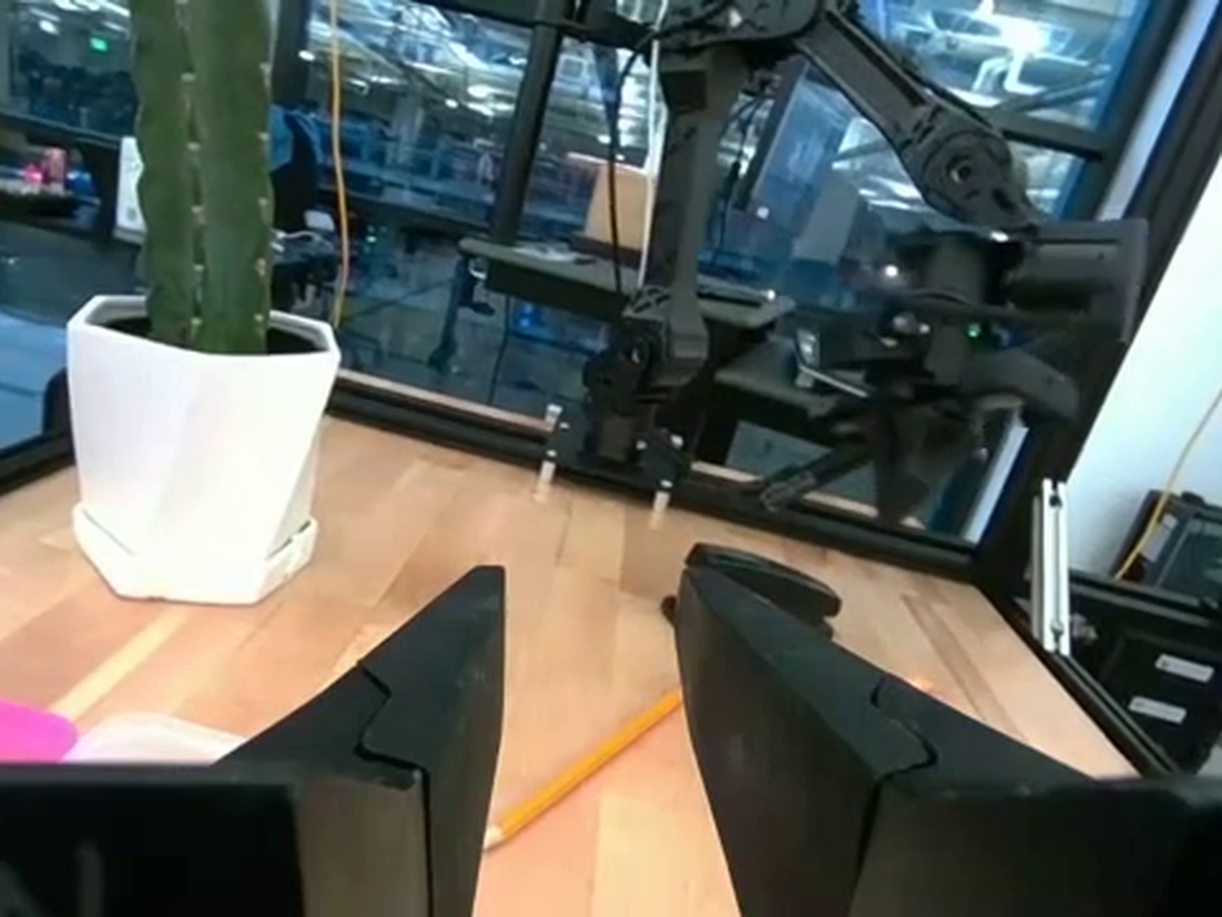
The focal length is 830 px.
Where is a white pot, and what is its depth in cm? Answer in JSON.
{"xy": [194, 421], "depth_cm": 38.9}
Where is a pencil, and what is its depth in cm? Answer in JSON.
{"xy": [540, 803], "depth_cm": 34.8}
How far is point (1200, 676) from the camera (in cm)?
73.2
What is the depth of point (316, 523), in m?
0.537
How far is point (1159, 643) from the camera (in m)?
0.731
